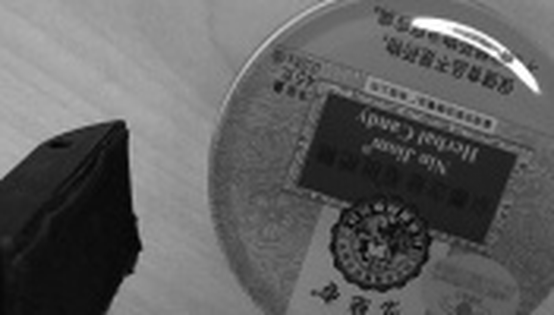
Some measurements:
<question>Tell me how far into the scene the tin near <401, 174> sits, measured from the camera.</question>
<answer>The tin near <401, 174> sits about 12.2cm away.</answer>
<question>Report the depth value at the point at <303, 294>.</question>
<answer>Roughly 12.8cm.</answer>
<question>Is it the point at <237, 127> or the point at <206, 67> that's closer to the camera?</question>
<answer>That would be the point at <237, 127>.</answer>
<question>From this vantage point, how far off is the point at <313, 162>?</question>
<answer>Estimated at 12.2cm.</answer>
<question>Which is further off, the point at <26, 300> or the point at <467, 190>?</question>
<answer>The point at <467, 190> is farther.</answer>
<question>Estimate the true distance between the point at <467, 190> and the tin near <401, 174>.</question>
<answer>Approximately 1.2cm.</answer>
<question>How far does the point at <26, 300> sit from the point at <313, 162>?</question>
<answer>I get 6.3cm.</answer>
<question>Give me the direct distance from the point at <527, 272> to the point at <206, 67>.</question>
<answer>Just about 7.5cm.</answer>
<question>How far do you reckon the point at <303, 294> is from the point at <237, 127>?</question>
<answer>Just about 3.3cm.</answer>
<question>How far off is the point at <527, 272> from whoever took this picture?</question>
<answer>That's 12.4cm.</answer>
